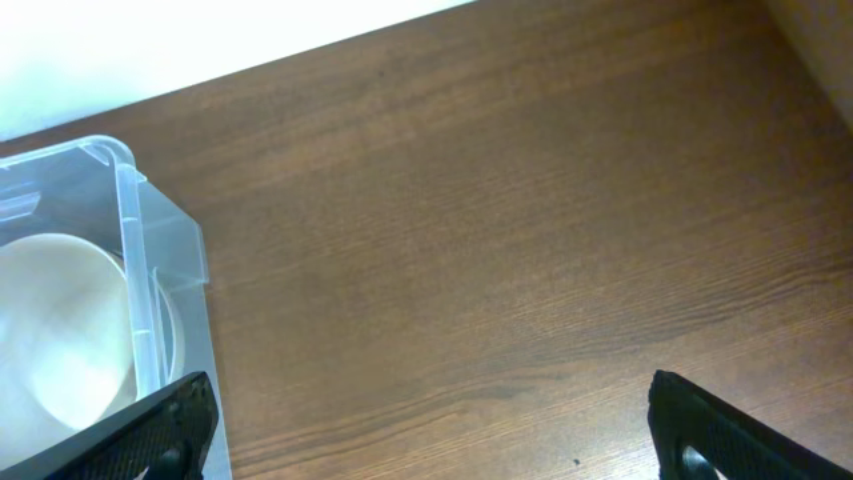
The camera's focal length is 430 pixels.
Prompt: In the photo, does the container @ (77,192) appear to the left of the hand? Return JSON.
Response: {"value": true}

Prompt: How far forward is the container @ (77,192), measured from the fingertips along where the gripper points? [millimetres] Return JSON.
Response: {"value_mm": 252}

